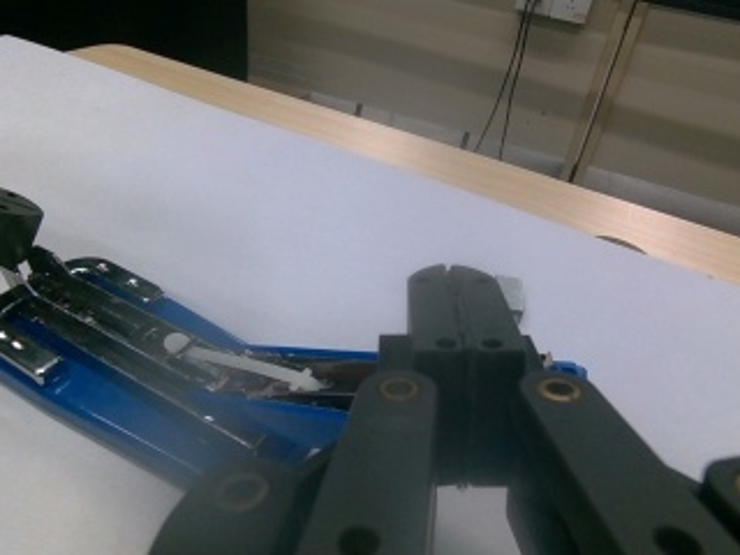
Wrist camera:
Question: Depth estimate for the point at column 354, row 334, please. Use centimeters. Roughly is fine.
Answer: It's about 22 cm away.

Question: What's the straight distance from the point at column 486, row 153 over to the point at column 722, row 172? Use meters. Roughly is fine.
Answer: Estimated: 0.61 m.

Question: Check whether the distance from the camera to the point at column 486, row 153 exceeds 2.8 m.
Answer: No

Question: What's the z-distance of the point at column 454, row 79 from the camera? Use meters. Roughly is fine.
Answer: The depth is 1.36 m.

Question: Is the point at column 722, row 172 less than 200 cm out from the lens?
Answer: Yes

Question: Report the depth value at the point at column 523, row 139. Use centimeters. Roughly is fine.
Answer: I'd estimate 138 cm.

